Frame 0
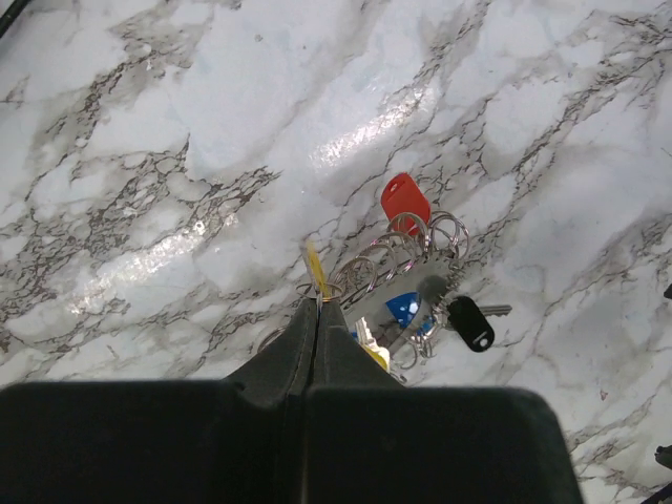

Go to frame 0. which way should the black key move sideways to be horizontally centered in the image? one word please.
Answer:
Left
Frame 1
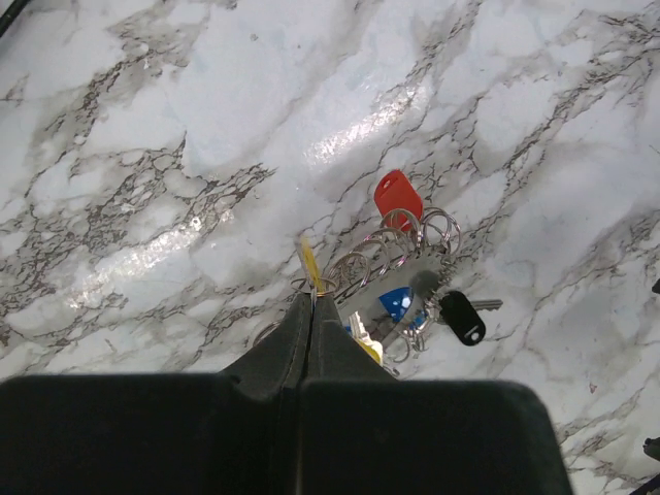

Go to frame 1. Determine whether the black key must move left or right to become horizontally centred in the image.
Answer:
Left
